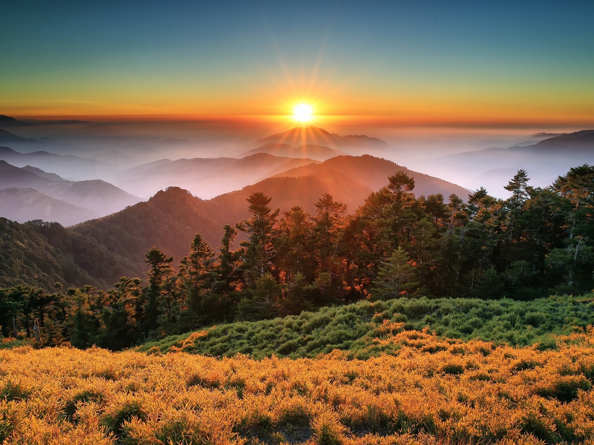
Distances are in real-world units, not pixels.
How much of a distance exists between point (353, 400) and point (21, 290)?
188 ft

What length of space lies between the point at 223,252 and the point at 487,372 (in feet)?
94.2

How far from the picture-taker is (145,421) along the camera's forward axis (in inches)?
231

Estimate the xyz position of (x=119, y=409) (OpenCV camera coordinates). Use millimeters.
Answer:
(-3487, 3683, 5902)

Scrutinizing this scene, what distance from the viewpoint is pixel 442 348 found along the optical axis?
13260mm

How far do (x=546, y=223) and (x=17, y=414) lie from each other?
43.0m

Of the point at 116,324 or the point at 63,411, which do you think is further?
the point at 116,324

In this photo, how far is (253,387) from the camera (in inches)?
309

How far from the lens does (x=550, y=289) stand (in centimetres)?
2589

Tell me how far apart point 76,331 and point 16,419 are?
39.6 m

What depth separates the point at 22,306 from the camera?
42693mm

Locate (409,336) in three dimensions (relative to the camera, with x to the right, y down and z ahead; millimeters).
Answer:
(5494, 5615, 15026)

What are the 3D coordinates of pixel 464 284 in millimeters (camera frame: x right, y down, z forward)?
(15926, 5919, 29399)

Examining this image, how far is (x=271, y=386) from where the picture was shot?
8.12 m

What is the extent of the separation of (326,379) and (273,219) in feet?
84.7

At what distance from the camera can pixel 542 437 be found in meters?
6.19

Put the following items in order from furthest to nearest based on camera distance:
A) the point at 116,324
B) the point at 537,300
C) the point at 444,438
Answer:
the point at 116,324, the point at 537,300, the point at 444,438

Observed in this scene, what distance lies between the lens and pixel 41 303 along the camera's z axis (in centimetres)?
4751

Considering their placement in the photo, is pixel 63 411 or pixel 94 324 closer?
pixel 63 411

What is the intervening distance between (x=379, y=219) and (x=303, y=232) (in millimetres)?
8116

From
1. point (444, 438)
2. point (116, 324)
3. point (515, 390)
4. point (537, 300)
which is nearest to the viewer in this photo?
point (444, 438)

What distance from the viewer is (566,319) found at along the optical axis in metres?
15.0
